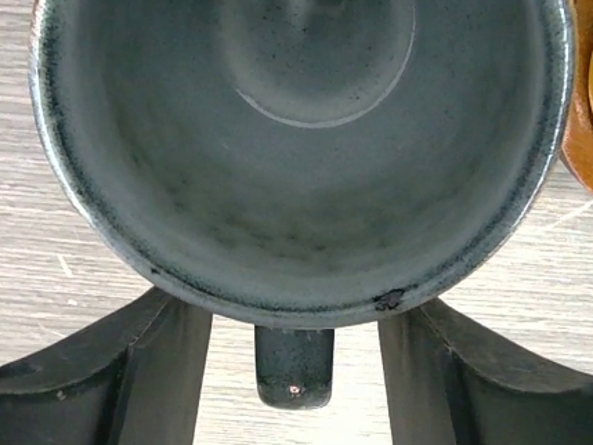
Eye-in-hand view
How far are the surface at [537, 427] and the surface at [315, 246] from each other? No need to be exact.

6 cm.

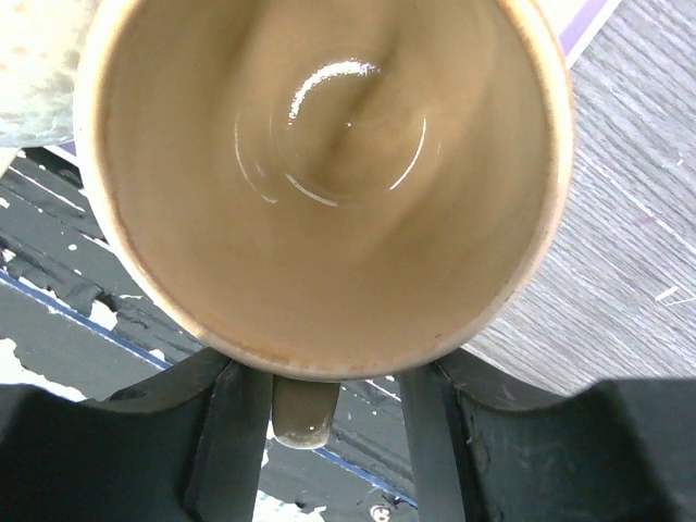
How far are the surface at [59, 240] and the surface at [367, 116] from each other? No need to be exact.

15 cm.

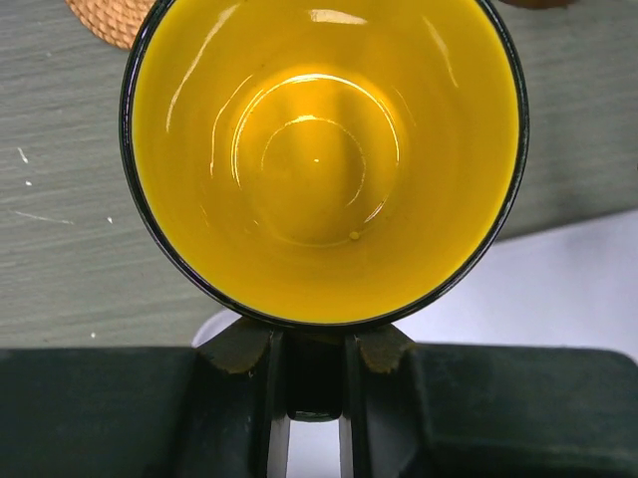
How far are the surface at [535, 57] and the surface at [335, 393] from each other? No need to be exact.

23 cm.

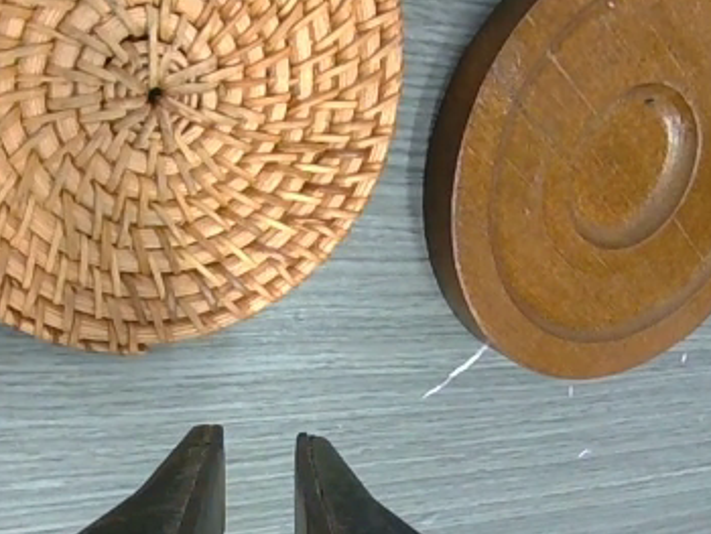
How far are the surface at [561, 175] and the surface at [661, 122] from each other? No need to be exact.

3 cm.

